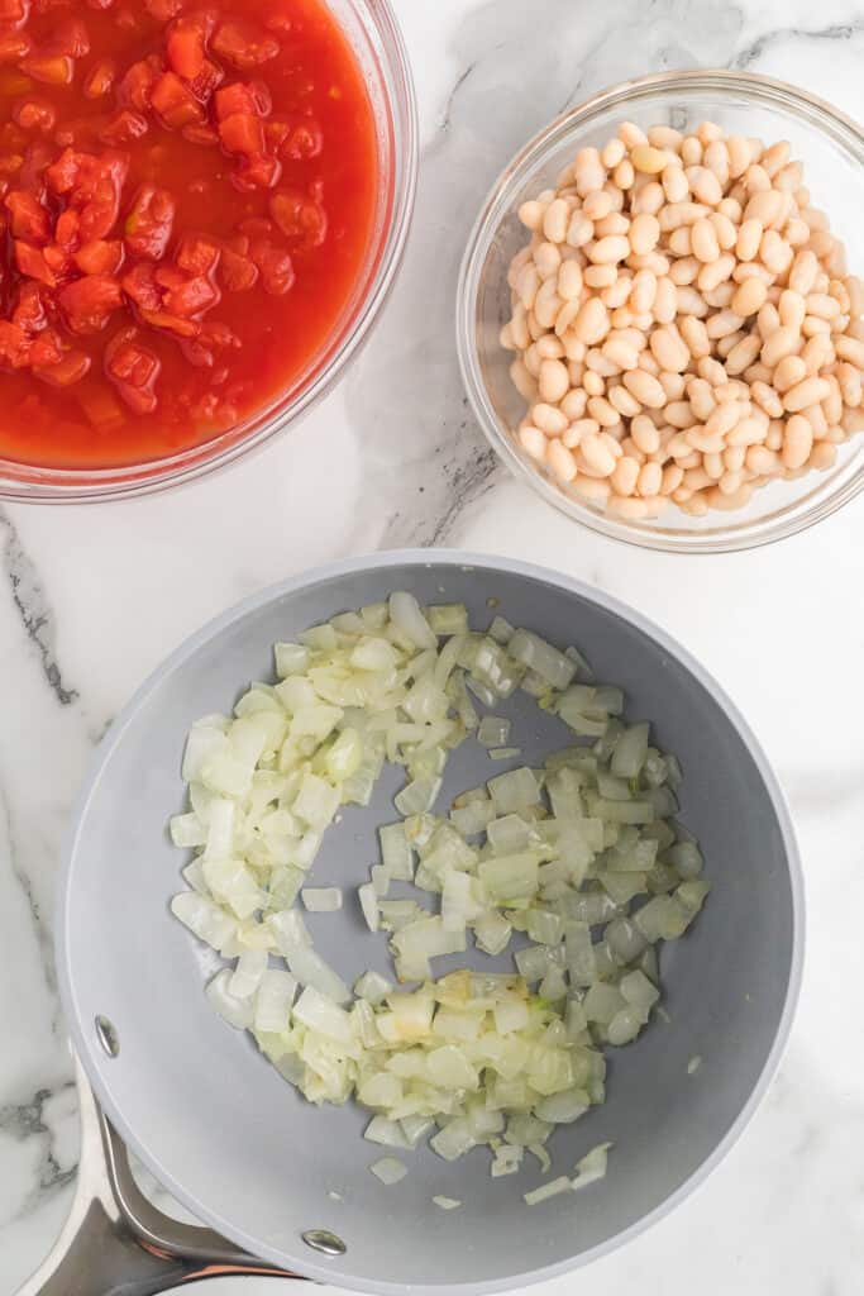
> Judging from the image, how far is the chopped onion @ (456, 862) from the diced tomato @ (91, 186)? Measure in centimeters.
21.4 cm
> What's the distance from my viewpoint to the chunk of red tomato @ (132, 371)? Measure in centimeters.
52.0 cm
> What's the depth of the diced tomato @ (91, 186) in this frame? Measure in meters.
0.507 m
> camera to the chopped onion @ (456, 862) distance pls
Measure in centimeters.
56.1 cm
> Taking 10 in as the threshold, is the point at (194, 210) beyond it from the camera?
yes
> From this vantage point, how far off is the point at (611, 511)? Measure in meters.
0.546 m
